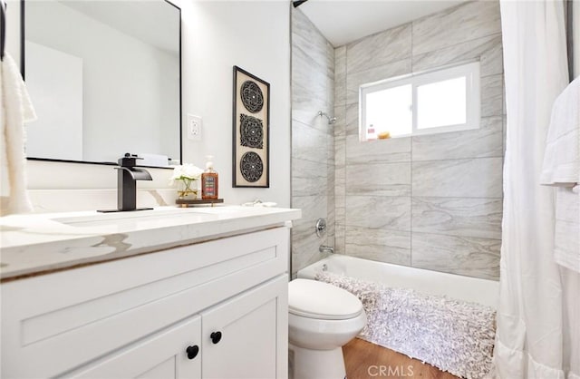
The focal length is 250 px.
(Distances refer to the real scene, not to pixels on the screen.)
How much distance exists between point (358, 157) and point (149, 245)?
2256 mm

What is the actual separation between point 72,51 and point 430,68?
7.91 feet

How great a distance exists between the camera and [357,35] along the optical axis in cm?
243

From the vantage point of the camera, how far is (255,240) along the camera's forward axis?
785 mm

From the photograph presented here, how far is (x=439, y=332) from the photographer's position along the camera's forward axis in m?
1.42

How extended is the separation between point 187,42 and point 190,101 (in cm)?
28

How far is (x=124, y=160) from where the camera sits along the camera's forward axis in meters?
0.94

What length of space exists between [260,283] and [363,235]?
1856mm

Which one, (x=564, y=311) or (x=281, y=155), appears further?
(x=281, y=155)

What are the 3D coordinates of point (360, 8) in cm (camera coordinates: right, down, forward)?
(57, -148, 207)

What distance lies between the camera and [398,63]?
230 cm

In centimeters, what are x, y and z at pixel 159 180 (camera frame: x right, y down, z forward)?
(-59, -4, 114)

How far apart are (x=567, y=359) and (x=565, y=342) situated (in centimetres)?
7

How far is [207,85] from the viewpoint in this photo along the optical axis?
1.34 m

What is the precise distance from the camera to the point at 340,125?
261cm

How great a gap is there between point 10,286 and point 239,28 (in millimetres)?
1606

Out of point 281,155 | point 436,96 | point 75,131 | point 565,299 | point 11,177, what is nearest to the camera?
point 11,177

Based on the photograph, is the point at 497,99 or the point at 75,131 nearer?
the point at 75,131

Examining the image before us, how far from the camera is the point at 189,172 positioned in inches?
43.1

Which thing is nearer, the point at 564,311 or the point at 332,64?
the point at 564,311

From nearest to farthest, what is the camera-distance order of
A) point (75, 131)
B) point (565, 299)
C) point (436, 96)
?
point (75, 131) → point (565, 299) → point (436, 96)

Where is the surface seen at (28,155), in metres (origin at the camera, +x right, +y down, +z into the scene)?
(-0.83, -0.11, 0.80)

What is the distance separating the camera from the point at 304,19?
2152 mm
